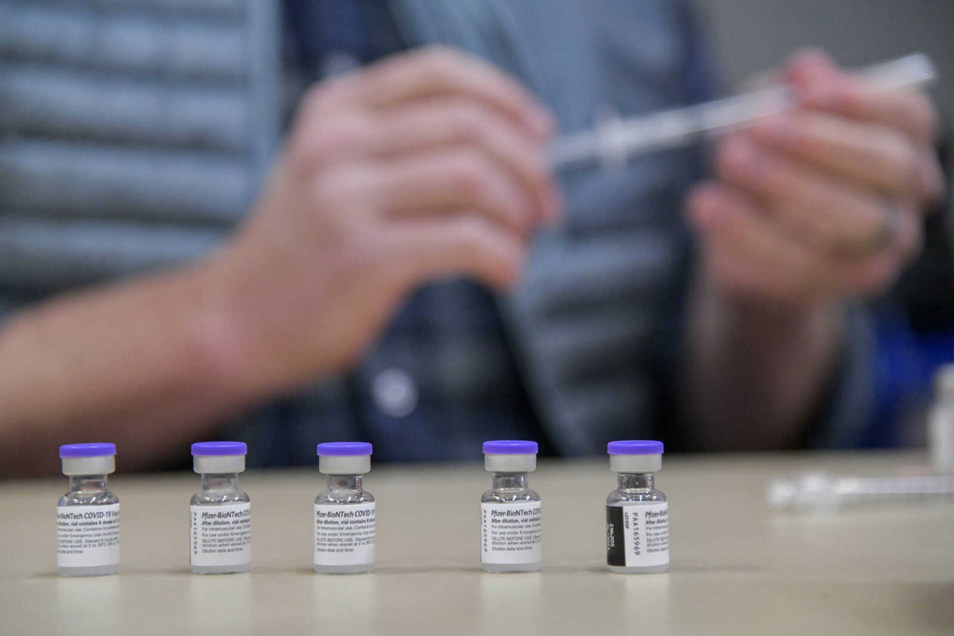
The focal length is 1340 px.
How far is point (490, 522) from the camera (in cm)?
37.5
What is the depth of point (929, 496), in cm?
46.4
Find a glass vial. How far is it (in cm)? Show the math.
Location: (510, 509)
Edges: (509, 439), (511, 571)
Span in the image = √((511 − 509)² + (571 − 439)²) = 132 px
Physical span ≈ 3.7 cm
Distance = focal length × physical span / span in the image = 1340 × 3.7 / 132 = 37.6 cm
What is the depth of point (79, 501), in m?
0.38
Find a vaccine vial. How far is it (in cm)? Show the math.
Location: (636, 510)
Edges: (634, 439), (638, 573)
Span in the image = √((638 − 634)² + (573 − 439)²) = 134 px
Physical span ≈ 3.7 cm
Distance = focal length × physical span / span in the image = 1340 × 3.7 / 134 = 37.0 cm
